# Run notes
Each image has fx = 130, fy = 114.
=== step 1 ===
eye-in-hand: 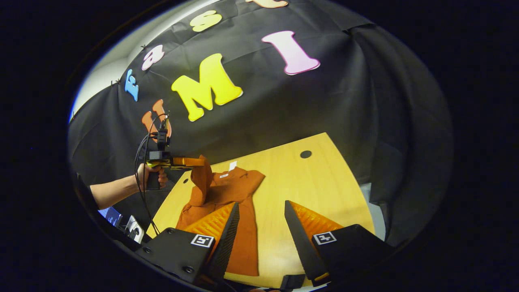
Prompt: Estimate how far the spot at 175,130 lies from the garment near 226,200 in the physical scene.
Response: They're about 0.604 m apart.

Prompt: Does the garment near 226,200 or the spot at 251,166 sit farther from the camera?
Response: The spot at 251,166 is deeper.

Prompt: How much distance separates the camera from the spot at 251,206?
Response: The spot at 251,206 sits about 0.430 m away.

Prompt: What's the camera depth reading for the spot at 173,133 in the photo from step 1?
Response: Roughly 0.723 m from the viewpoint.

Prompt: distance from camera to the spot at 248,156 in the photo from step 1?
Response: It's about 0.768 m away.

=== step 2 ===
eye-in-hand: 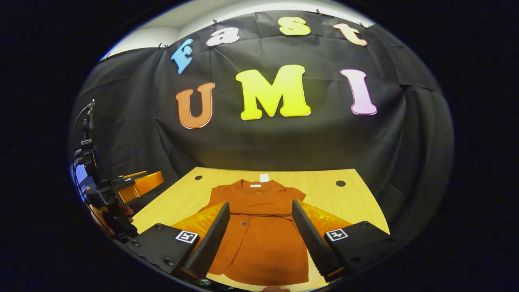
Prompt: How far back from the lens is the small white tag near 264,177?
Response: The small white tag near 264,177 sits about 0.721 m away.

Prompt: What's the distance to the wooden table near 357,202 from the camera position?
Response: That's 0.398 m.

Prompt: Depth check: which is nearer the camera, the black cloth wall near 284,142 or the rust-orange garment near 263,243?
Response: The rust-orange garment is the nearer one.

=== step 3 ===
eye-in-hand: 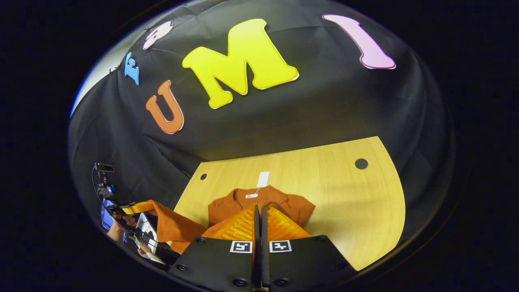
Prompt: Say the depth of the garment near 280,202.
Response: 0.421 m from the camera.

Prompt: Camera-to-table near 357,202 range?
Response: The camera is 0.305 m from the table near 357,202.

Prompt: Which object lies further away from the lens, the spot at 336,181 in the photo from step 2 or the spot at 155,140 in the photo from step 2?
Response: The spot at 155,140 in the photo from step 2 lies farther out.

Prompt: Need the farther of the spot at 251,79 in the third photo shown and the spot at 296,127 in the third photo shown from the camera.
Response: The spot at 296,127 in the third photo shown, I'd say.

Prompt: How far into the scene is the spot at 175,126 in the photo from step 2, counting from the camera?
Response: Estimated at 0.739 m.

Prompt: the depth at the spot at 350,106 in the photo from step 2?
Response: I'd estimate 0.531 m.

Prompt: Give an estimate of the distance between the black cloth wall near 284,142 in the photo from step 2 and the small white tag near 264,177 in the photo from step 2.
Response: I get 0.252 m.

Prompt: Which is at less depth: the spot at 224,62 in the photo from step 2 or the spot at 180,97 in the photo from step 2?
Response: Looks like the spot at 224,62 in the photo from step 2.

